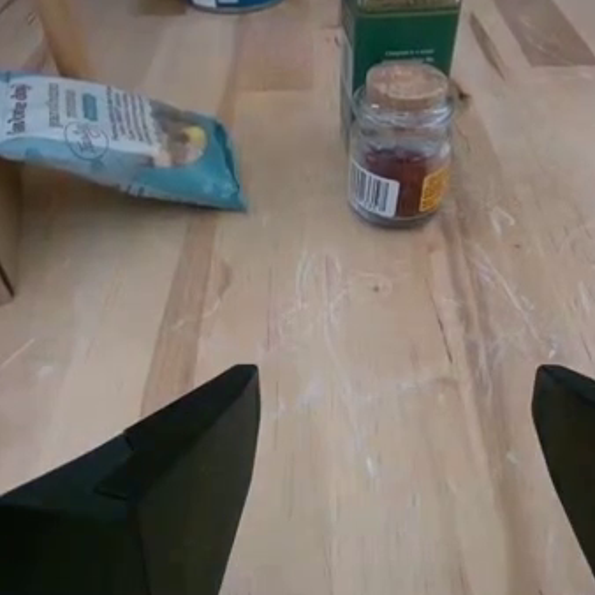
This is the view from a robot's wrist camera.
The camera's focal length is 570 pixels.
**Compute the depth of the packet seen at (80, 127) in camera coordinates. A rough figure will do.**
8 in

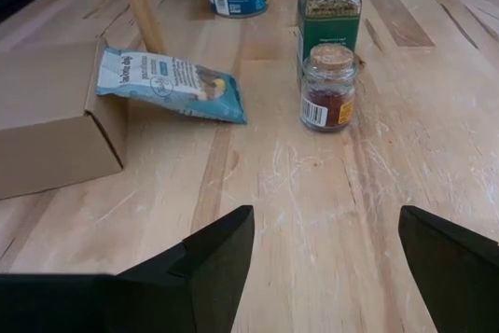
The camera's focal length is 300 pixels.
**Compute the depth of the packet seen at (152, 77) in camera coordinates. A rough figure will do.**
8 in

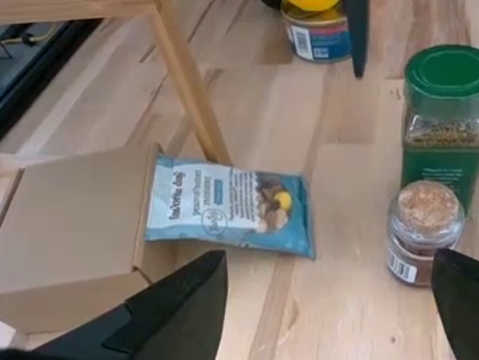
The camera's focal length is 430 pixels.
**Compute the depth of the jar seen at (426, 208) in camera coordinates. A rough figure will do.**
9 in

